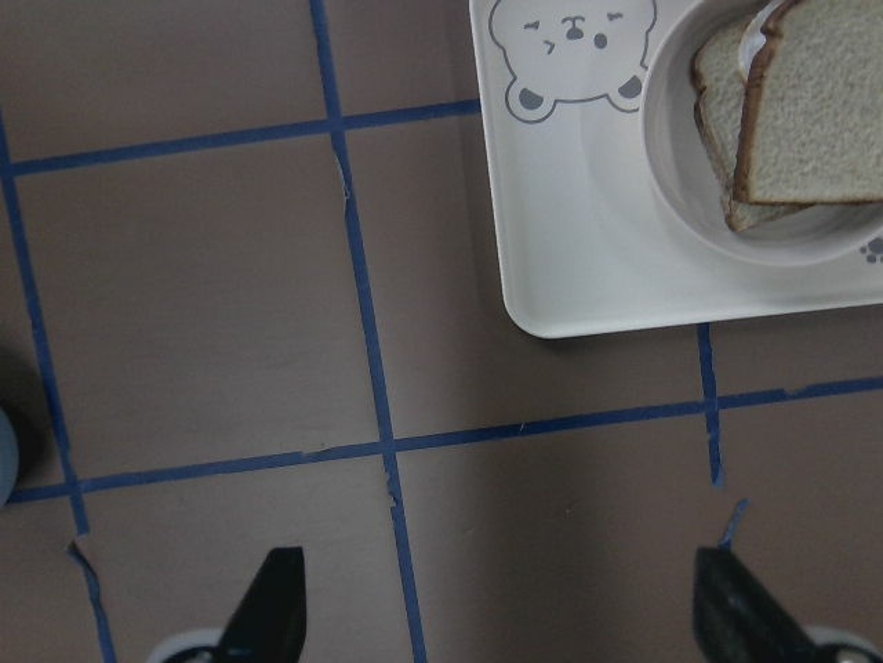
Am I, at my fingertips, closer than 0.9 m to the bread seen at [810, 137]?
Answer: Yep.
